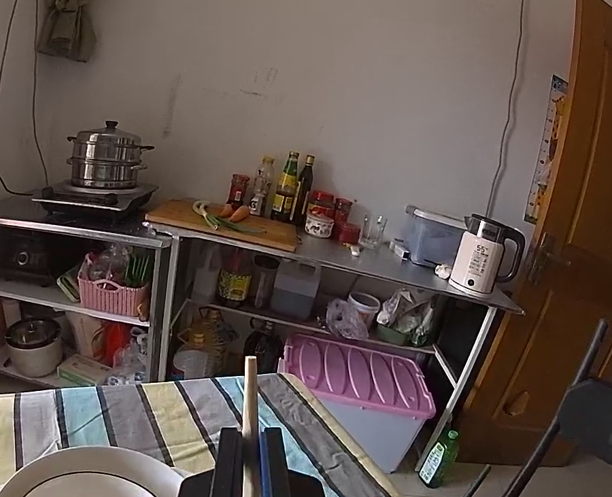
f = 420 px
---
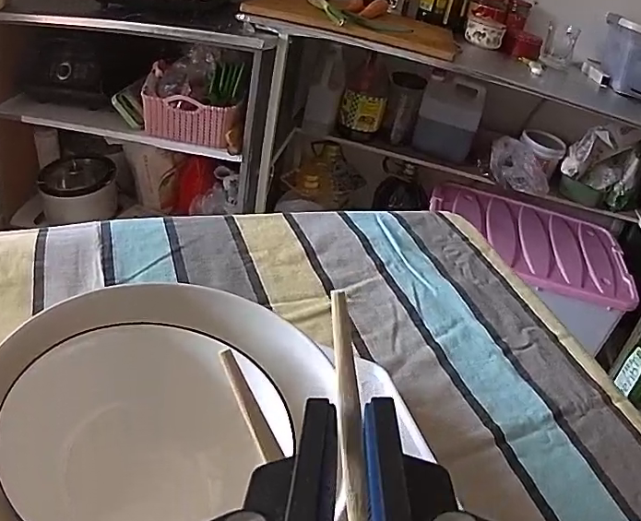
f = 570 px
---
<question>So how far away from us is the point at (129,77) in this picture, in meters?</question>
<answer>That's 1.32 m.</answer>
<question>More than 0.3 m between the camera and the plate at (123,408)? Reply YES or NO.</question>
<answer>NO</answer>
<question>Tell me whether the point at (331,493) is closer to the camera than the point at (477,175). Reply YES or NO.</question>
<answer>YES</answer>
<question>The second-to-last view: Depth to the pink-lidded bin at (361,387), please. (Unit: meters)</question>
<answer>The pink-lidded bin at (361,387) sits about 1.33 m away.</answer>
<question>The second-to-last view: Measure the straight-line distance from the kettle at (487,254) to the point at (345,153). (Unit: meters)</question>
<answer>About 0.65 m, straight-line.</answer>
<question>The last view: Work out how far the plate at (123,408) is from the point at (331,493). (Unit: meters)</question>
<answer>0.16 m or so.</answer>
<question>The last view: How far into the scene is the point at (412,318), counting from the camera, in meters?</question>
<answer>The depth is 0.40 m.</answer>
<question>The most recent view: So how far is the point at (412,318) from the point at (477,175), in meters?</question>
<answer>I'd say 1.13 m.</answer>
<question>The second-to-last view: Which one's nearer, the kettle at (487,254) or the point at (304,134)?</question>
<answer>The kettle at (487,254), I think.</answer>
